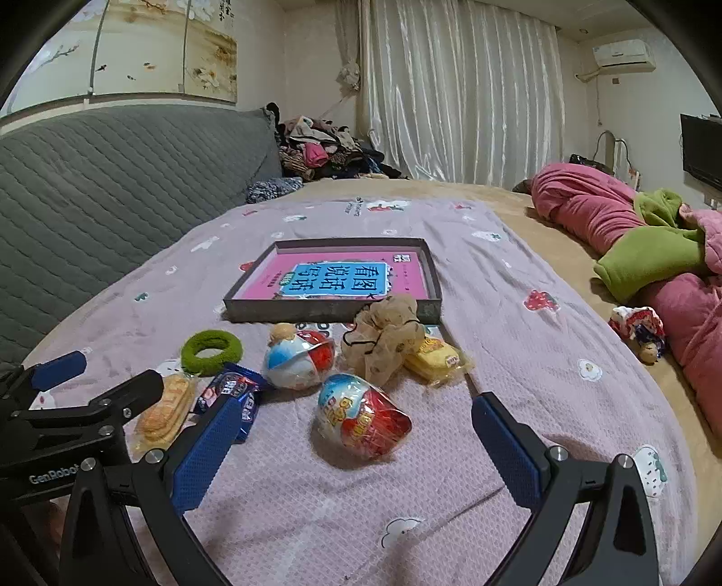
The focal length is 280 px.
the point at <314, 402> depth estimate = 23.7 centimetres
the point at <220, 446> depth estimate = 8.5 centimetres
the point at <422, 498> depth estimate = 15.5 centimetres
